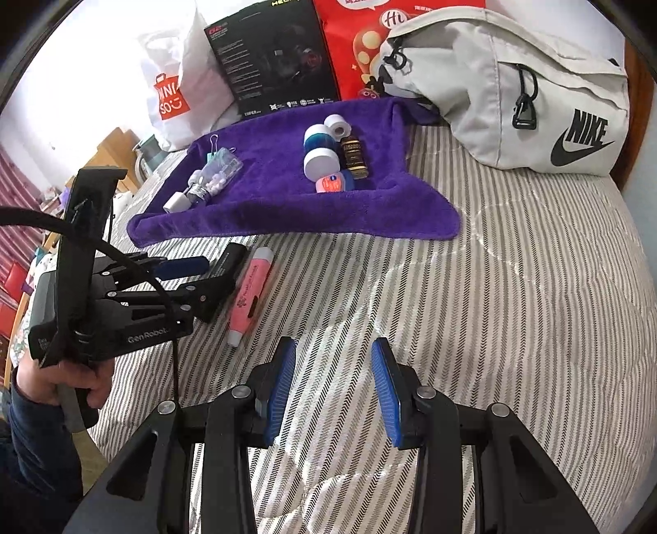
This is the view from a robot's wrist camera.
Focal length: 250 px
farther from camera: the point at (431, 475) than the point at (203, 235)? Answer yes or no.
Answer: No.
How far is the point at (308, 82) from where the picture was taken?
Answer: 32.3cm.
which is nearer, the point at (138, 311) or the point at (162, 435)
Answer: The point at (162, 435).
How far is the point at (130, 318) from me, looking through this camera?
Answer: 11.0cm.
